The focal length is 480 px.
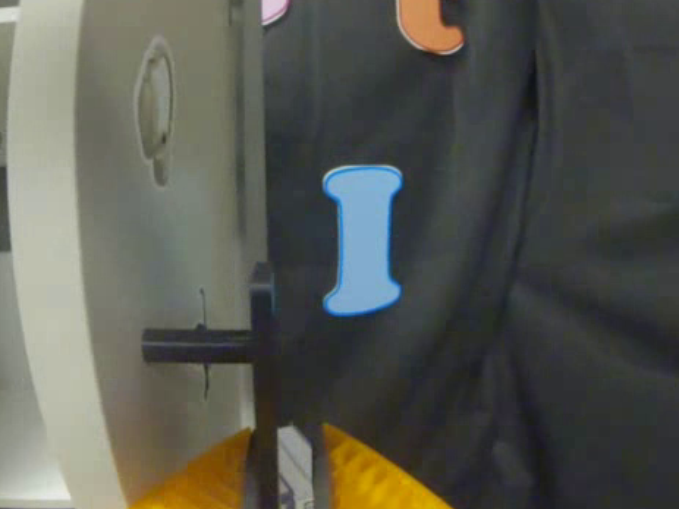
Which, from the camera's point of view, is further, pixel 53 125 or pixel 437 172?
pixel 437 172

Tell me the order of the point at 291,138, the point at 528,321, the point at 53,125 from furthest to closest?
1. the point at 528,321
2. the point at 291,138
3. the point at 53,125

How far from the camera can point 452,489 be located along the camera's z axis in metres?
0.959

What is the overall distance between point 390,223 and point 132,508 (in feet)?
2.349

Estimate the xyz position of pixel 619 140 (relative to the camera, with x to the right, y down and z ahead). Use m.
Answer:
(0.532, -0.232, 0.751)

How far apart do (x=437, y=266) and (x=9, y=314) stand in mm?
673

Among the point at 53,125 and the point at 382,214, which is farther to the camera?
the point at 382,214

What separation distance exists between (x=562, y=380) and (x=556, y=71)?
0.704 metres

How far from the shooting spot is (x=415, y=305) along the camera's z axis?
2.693 feet

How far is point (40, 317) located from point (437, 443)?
1.000 meters

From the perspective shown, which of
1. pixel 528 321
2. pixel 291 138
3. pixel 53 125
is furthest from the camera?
pixel 528 321

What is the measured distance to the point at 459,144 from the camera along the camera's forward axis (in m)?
0.833

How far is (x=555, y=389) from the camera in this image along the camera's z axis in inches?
32.50

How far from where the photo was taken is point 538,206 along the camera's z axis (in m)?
0.887

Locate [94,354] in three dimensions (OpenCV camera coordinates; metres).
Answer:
(-0.053, 0.026, 0.092)

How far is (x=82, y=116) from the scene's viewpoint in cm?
8.7

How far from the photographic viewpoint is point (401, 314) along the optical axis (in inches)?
31.97

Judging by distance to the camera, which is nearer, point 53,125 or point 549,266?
point 53,125

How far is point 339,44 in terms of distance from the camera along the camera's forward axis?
0.717 m

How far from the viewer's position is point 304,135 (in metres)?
0.704

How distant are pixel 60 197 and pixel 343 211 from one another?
0.662 meters

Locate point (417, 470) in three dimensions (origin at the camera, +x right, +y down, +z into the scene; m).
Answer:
(0.182, 0.533, 0.928)
